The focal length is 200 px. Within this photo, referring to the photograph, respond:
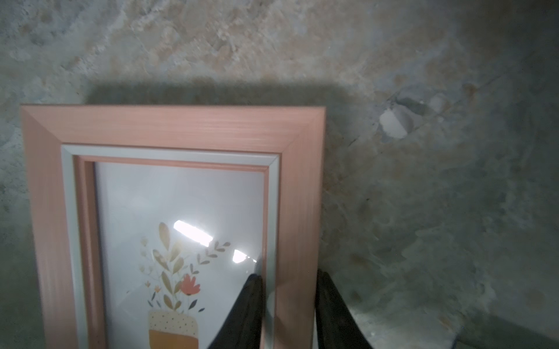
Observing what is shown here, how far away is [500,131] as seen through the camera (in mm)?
77

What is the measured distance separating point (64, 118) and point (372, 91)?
0.137m

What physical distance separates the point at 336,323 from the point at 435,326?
0.199 ft

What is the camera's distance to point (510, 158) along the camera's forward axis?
7.7 centimetres

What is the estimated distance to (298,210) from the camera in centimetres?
7.8

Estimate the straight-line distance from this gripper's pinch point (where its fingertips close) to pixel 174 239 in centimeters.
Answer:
5.8

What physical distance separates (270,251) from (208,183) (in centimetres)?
4.0

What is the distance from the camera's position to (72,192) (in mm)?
98

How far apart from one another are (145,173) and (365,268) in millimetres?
113

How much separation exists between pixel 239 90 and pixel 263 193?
46mm

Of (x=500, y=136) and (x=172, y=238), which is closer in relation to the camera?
(x=500, y=136)

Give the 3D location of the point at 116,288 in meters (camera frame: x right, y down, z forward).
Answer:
(-0.090, 0.059, 0.106)

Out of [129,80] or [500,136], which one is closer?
[500,136]

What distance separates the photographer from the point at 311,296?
78mm

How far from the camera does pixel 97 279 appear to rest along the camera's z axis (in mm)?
106

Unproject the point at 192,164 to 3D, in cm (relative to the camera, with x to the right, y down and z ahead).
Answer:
(-4.1, -0.4, 8.9)

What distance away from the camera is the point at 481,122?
7.7 cm

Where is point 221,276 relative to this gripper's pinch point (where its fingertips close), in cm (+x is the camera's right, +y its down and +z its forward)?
(-3.1, -0.3, 0.2)

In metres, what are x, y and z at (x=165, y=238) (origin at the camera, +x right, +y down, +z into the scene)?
(-0.059, 0.031, 0.099)

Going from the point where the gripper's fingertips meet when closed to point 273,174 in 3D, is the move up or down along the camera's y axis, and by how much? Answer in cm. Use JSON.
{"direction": "up", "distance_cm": 5.0}

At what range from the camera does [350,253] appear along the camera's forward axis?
0.091m

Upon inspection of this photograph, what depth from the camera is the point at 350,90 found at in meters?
0.083

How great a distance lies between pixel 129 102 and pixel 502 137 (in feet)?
0.555

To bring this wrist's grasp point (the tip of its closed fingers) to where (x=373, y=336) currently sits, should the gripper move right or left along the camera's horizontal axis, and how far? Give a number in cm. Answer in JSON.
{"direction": "right", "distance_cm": 4.3}
